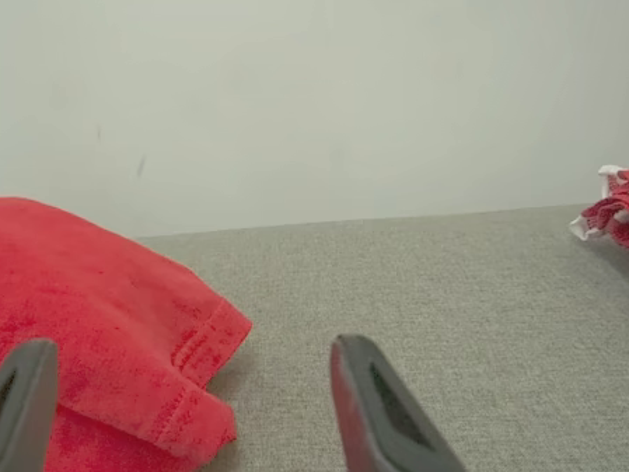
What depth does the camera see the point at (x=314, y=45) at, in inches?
Around 23.8 in.
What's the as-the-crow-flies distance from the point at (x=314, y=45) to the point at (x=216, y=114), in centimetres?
~10.0 cm
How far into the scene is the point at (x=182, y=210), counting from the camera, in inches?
That's 25.5 in.
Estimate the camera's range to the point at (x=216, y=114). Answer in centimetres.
Roughly 61.9 cm.
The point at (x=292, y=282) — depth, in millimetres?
Somewhere near 378 mm.
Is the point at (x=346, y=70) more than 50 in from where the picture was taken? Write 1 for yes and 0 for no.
0
